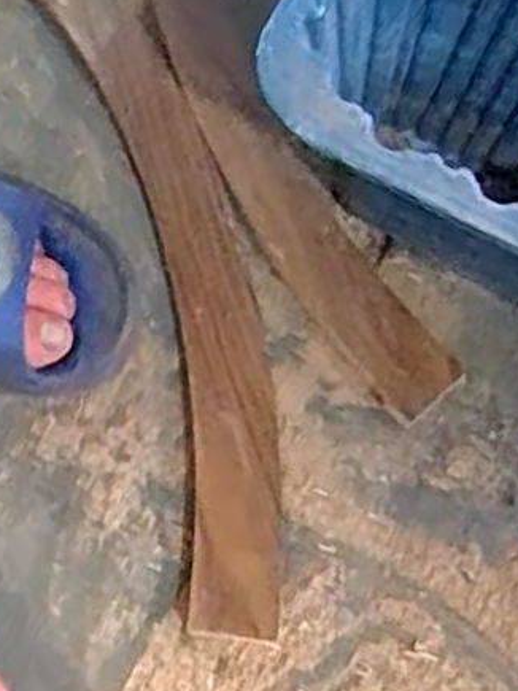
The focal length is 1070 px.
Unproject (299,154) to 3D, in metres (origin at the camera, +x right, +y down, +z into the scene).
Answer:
(0.023, -0.112, 0.632)

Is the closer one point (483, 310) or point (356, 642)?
point (356, 642)

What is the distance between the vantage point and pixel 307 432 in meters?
0.59

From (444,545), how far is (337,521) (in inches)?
2.23

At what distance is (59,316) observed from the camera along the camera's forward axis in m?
0.56

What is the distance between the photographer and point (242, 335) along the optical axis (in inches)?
23.45

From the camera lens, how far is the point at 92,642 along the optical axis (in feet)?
1.75

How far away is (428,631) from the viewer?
55.5 cm

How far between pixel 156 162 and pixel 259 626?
273 mm

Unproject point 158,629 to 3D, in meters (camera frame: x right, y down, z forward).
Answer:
(-0.052, 0.144, 0.541)

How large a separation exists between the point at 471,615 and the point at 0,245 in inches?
12.17

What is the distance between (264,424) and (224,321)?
67 mm

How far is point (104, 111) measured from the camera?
25.18 inches

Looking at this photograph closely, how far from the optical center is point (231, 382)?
0.58 meters

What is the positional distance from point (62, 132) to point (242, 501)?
9.92 inches

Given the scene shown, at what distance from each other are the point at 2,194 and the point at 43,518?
0.583 ft

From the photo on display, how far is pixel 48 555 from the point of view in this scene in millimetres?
548

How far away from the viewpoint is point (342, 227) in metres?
0.63

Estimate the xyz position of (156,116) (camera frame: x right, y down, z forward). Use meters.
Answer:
(-0.062, -0.137, 0.637)
